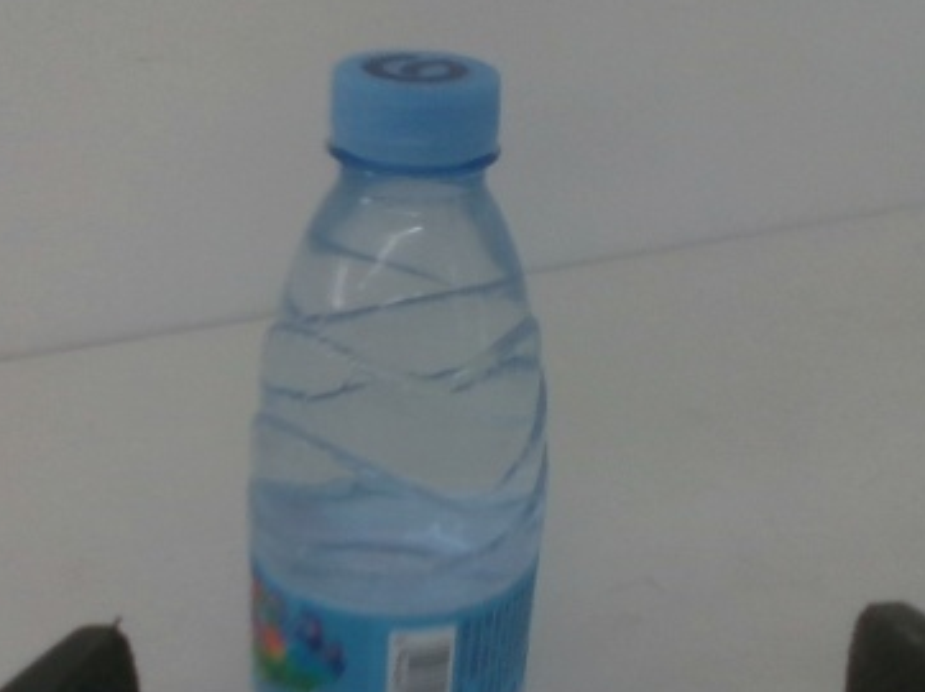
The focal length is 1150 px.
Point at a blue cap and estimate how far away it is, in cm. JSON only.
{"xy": [412, 98], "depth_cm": 20.0}
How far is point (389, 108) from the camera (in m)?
0.200
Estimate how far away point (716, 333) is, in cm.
46.7
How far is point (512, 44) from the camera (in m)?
0.477
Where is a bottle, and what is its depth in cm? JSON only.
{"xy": [402, 609], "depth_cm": 24.1}
